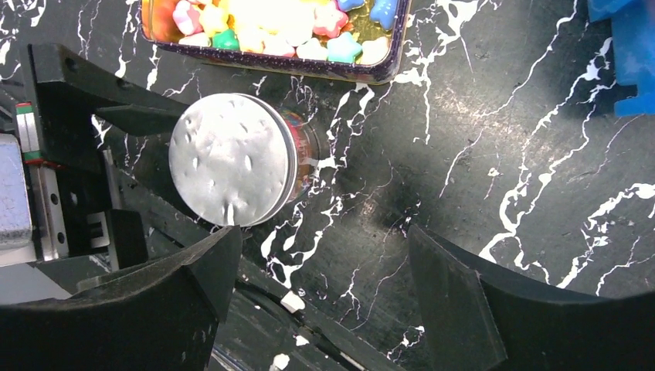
Query: In this picture, how far from the camera is the spot at pixel 114,219? A rough figure will do.
Result: 212mm.
Query: Which is the closer of the two, the spot at pixel 227,117 or the spot at pixel 94,292?
Result: The spot at pixel 94,292.
Query: Straight-line distance, the spot at pixel 114,219 to the spot at pixel 430,312? A rough figure will do.
Result: 198mm.
Query: how far is the spot at pixel 94,292 from the spot at pixel 227,117 in real life
A rough figure will do.
Result: 140mm.
Query: Give the depth of the spot at pixel 348,59 relative to the camera. A rough figure will do.
Result: 227mm.
Query: How far is the spot at pixel 348,158 beyond the spot at pixel 430,312 as seen from the camera? A rough figure will do.
Result: 136mm.
